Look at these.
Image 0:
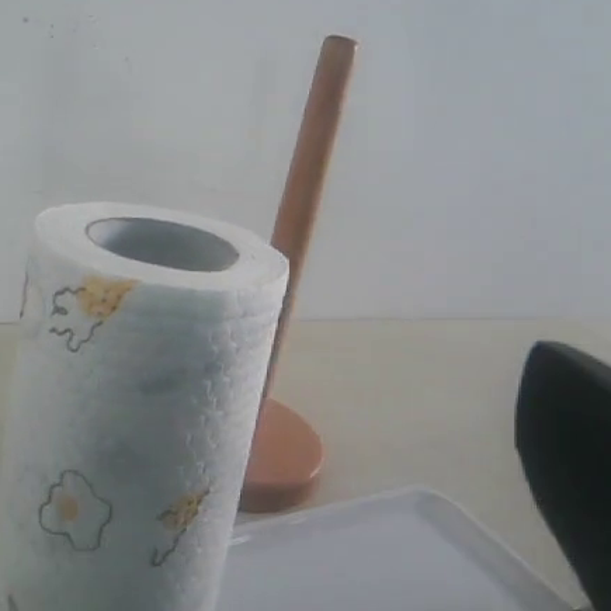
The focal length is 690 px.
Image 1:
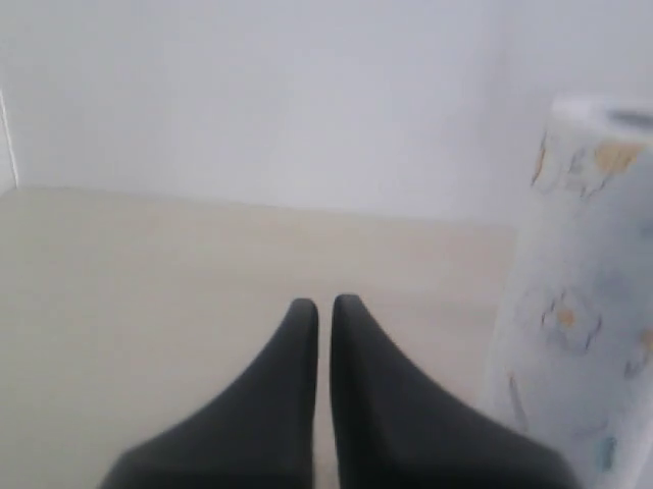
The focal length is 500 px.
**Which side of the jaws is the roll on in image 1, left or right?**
right

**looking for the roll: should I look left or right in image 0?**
left

